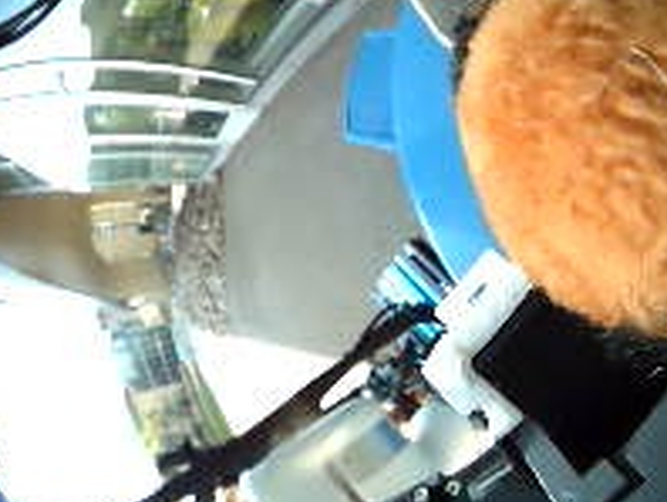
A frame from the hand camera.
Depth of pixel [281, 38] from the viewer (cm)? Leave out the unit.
172.0

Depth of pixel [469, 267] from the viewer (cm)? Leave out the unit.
37.5

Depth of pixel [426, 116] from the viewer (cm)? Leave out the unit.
38.6

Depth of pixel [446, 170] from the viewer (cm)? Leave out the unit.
37.7

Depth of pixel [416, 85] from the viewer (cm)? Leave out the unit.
38.8

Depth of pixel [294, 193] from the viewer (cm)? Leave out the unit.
224.2

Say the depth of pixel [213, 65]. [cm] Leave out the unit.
186.3

